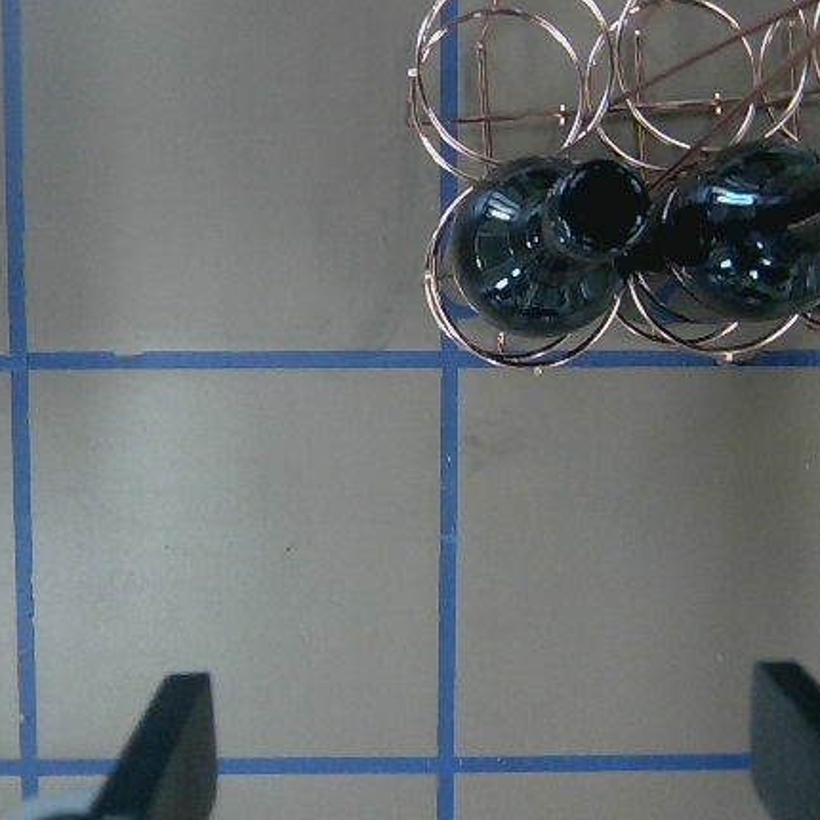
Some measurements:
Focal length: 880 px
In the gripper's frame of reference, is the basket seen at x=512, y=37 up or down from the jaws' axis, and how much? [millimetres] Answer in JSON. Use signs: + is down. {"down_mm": -208}
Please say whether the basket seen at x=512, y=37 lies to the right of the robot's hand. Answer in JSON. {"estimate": true}
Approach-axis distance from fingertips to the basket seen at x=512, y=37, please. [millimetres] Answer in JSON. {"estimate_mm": 352}
